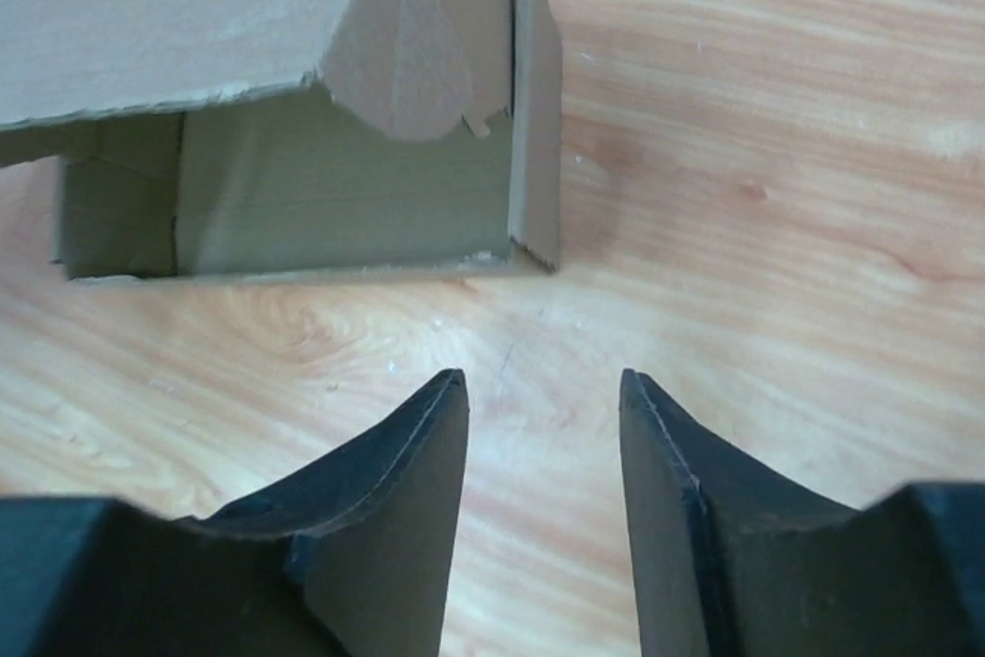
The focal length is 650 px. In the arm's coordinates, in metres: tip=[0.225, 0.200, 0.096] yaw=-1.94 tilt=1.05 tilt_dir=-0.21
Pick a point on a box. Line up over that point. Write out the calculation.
Box: at (247, 60)
Where the gripper would land: (591, 397)
Error right in the image: about -0.029 m
Error up in the image: about 0.053 m
Image right, in the arm's axes = (cos(yaw), sin(yaw)) = (cos(-1.94), sin(-1.94)) = (-0.361, -0.933)
Image up, in the arm's axes = (-sin(yaw), cos(yaw)) = (0.933, -0.361)
Move = error right * image right + error up * image up = -0.029 * (-0.361, -0.933) + 0.053 * (0.933, -0.361) = (0.060, 0.008) m
New position = tip + move = (0.225, 0.200) + (0.060, 0.008) = (0.285, 0.208) m
Distance to move = sqrt(0.060^2 + 0.008^2) = 0.061 m
Lined up before moving (within 0.02 m)? 0.061 >= 0.02, so no
